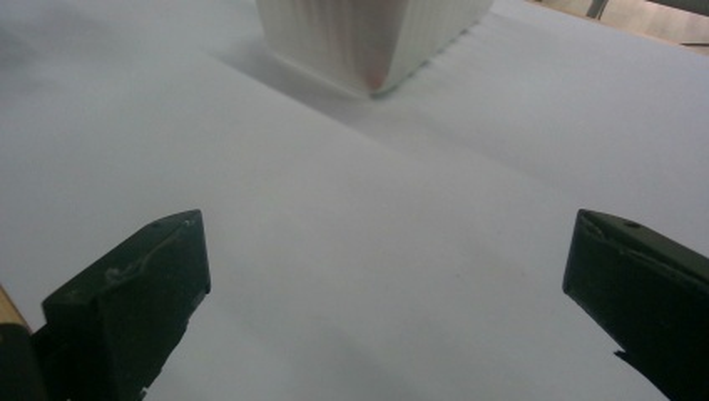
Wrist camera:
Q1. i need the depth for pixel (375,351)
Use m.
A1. Estimated at 0.17 m.

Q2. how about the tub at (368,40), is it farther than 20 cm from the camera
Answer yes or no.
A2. Yes.

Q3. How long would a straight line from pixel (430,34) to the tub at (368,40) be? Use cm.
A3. Close to 7 cm.

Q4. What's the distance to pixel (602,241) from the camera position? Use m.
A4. The camera is 0.07 m from pixel (602,241).

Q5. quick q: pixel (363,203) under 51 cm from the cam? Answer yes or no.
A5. Yes.

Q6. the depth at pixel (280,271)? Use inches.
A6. Looks like 8 in.

